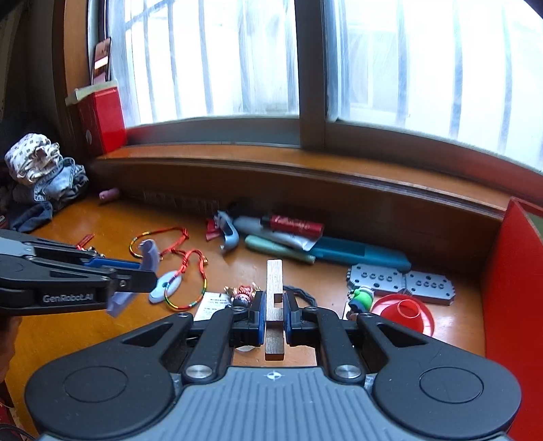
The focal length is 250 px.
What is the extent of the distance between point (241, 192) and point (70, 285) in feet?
0.979

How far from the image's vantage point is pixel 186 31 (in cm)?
52.3

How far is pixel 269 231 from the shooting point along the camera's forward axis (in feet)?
1.089

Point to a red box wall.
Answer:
(510, 289)

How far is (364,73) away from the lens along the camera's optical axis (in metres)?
0.420

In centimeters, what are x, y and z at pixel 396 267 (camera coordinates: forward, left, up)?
(27.4, -15.0, -5.5)

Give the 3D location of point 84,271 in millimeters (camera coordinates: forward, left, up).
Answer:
(107, 101, -25)

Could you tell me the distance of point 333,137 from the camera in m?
0.378

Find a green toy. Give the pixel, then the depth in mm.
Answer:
(360, 298), 221 mm

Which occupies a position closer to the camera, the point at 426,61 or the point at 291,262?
the point at 291,262

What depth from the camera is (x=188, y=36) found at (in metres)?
0.530

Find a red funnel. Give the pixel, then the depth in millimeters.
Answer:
[404, 311], 202 millimeters

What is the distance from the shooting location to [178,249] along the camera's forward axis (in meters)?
0.343

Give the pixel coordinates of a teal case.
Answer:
[357,256]

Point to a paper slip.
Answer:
[212,305]

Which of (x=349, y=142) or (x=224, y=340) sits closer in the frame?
(x=224, y=340)

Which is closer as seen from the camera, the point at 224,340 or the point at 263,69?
the point at 224,340

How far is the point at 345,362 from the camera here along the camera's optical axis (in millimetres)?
58

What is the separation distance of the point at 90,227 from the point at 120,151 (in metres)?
0.260

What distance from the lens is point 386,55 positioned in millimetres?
379

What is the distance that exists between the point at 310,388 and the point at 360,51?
53.9 cm

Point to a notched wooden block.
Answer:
[274, 289]

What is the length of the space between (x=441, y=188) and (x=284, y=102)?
0.394 meters
